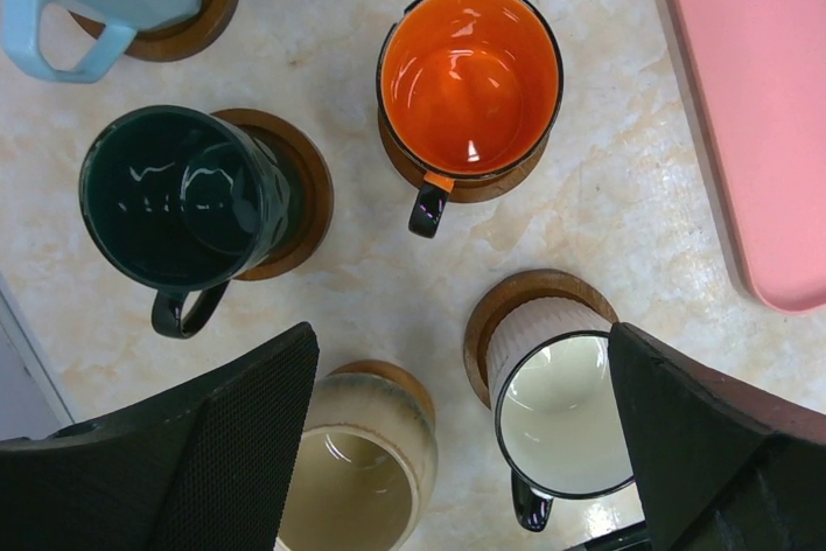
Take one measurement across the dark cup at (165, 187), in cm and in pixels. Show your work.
Physical span ~ 9.1 cm
Edge pixels: (106, 127), (246, 269)
Span in pixels = sqrt((246 - 106)**2 + (269 - 127)**2) = 199 px
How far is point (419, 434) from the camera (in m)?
0.286
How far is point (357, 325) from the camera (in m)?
0.347
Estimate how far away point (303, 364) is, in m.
0.136
